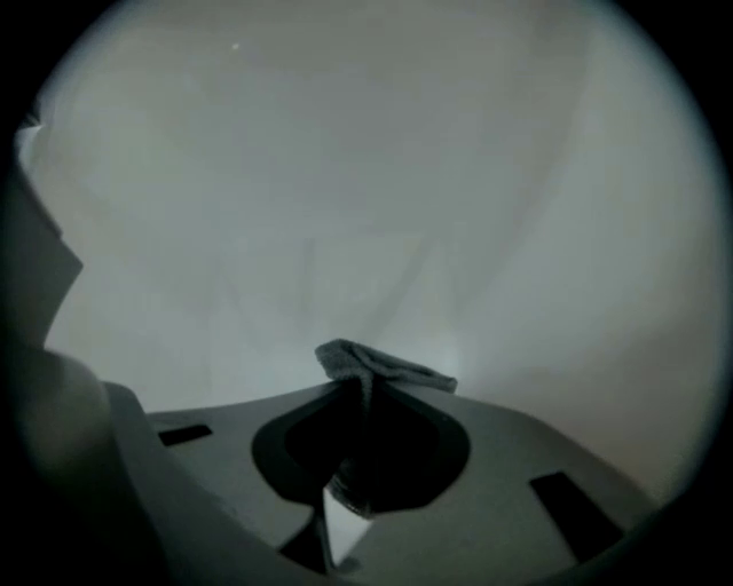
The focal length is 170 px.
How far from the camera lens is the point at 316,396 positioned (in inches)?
2.97

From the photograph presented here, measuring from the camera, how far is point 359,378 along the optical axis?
0.098 metres

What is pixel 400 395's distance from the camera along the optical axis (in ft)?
0.261

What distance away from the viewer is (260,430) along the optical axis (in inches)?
1.73

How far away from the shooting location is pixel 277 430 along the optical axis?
0.048 metres

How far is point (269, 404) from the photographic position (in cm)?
6.0
